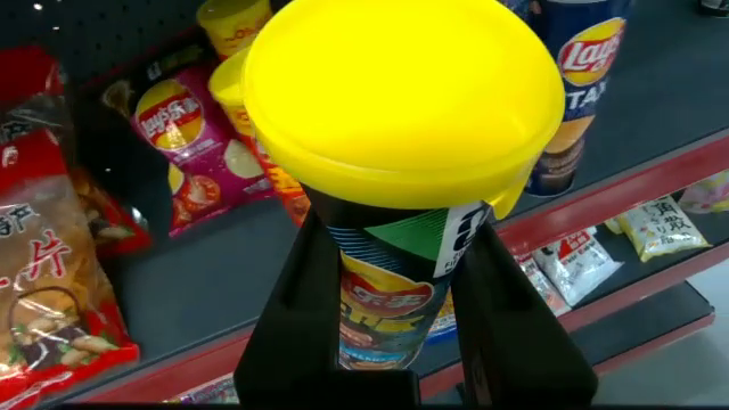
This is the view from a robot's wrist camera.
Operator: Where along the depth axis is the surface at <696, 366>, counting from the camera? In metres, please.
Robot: Approx. 1.055 meters.
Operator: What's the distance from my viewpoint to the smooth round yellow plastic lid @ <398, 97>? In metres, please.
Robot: Approx. 0.065 meters.
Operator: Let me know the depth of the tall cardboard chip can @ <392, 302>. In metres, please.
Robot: Approx. 0.098 meters.
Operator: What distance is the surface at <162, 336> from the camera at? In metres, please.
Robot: Approx. 0.380 meters.
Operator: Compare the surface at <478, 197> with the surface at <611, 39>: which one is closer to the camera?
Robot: The surface at <478, 197>.
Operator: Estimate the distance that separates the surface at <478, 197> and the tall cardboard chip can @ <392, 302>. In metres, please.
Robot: Approx. 0.045 meters.
